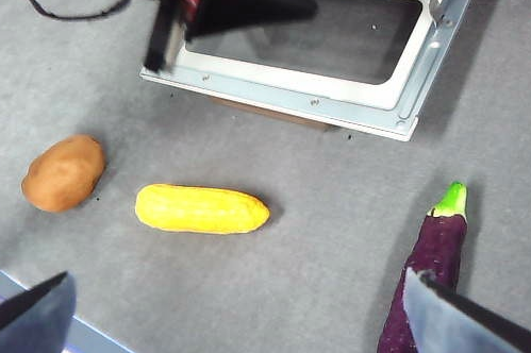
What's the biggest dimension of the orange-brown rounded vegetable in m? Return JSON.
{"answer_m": 0.095}
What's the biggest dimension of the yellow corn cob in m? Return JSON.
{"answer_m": 0.129}
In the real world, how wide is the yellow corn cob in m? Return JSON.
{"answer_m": 0.041}
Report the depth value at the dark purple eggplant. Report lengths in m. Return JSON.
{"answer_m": 0.328}
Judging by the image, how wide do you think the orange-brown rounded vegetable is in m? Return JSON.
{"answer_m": 0.065}
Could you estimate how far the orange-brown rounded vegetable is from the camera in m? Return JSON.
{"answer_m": 0.494}
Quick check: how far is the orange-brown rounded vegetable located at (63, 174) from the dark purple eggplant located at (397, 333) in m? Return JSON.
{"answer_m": 0.354}
